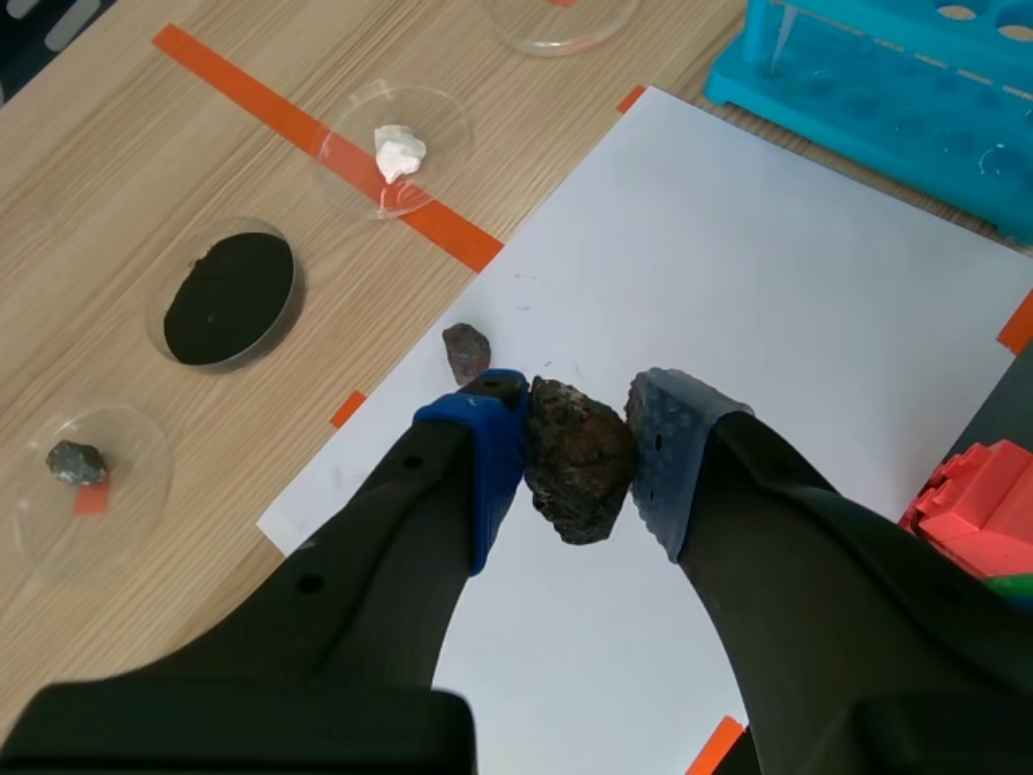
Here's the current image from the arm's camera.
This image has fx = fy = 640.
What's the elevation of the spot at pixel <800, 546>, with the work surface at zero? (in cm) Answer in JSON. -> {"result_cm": 16.6}
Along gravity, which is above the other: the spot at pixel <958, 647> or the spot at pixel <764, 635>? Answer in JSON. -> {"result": "spot at pixel <958, 647>"}
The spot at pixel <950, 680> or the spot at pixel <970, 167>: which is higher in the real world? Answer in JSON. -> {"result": "spot at pixel <950, 680>"}
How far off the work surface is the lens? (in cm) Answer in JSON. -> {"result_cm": 26.5}
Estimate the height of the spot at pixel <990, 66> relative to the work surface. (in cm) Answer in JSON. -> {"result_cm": 6.7}
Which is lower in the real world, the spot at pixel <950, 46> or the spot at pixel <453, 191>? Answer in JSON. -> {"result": "spot at pixel <453, 191>"}
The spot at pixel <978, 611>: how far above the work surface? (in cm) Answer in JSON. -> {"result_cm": 18.0}
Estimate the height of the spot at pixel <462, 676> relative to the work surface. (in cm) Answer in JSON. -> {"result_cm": 0.0}
